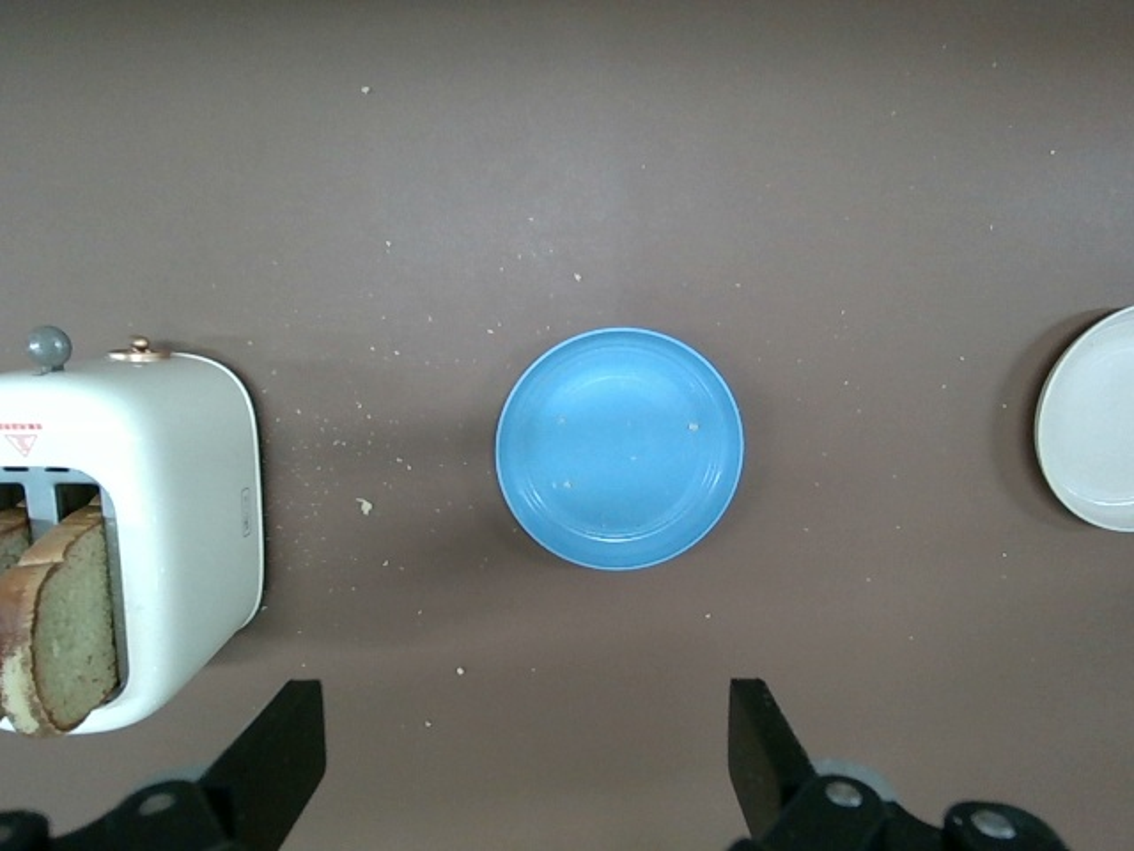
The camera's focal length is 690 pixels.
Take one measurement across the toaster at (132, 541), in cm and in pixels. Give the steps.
Physical span ~ 24.5 cm
Edges: (124, 350), (141, 718)
Span in pixels = sqrt((141 - 124)**2 + (718 - 350)**2) = 368 px
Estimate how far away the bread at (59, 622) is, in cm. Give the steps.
Physical span ~ 11.1 cm
Edges: (59, 523), (59, 733)
Span in pixels = 733 - 523 = 210 px
Distance = focal length * physical span / span in pixels = 690 * 11.1 / 210 = 36.5 cm
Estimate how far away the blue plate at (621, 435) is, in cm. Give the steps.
Physical span ~ 19.8 cm
Edges: (497, 449), (743, 449)
Span in pixels = 743 - 497 = 246 px
Distance = focal length * physical span / span in pixels = 690 * 19.8 / 246 = 55.5 cm
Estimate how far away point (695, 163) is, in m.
0.54
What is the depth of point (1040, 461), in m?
0.59
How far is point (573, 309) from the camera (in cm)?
54.9
